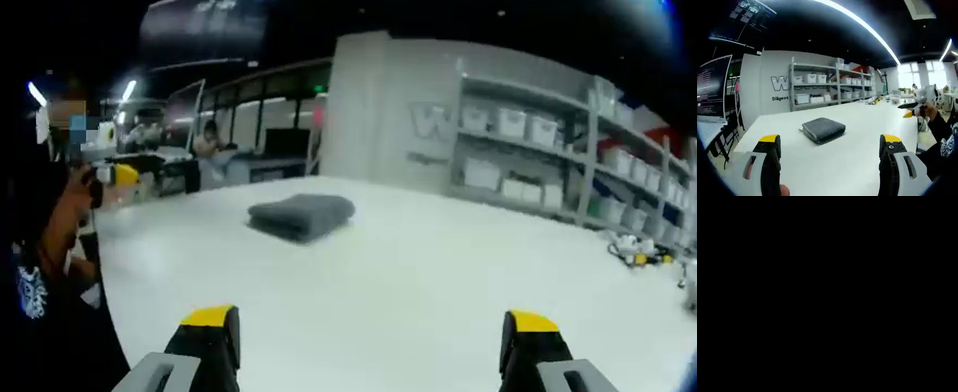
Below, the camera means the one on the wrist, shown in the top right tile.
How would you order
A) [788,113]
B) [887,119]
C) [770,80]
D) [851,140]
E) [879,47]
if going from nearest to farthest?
[851,140]
[887,119]
[788,113]
[770,80]
[879,47]

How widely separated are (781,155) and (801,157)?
7.6 cm

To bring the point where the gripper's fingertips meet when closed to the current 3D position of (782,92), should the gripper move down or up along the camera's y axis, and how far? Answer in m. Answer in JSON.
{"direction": "up", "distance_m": 0.210}

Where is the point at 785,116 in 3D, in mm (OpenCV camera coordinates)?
(-459, 196, 824)

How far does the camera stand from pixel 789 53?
2525 mm

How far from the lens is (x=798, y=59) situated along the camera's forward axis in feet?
8.978

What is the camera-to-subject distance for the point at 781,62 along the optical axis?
238.5 centimetres

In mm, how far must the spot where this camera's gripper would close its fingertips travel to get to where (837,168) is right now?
153

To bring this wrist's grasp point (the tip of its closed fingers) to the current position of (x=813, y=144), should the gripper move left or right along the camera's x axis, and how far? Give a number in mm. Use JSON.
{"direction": "left", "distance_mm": 64}

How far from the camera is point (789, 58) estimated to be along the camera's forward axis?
2546mm

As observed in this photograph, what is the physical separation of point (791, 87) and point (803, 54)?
1358 millimetres

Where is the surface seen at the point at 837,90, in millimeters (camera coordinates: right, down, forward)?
(339, -284, 3622)

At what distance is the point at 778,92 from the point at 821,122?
2.431 meters

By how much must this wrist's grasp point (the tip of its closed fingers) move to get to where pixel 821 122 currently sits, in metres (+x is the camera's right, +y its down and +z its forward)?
(-0.036, 0.084, 0.335)

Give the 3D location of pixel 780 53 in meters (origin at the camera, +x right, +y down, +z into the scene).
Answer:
(-1.645, -1.512, 2.343)

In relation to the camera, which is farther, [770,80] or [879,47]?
[879,47]

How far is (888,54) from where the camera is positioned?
11.031ft

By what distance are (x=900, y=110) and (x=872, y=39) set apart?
2.972m

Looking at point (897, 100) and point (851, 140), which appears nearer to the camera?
point (851, 140)

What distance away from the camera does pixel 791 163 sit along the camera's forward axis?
0.187 metres

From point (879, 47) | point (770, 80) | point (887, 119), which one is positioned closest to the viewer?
point (887, 119)

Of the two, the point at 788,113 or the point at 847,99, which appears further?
the point at 847,99

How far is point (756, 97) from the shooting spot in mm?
1789

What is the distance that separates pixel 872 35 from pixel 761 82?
154.07 inches

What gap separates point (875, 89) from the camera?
4.847m

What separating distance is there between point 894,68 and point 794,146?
21.666 ft

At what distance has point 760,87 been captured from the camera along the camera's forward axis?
197.1cm
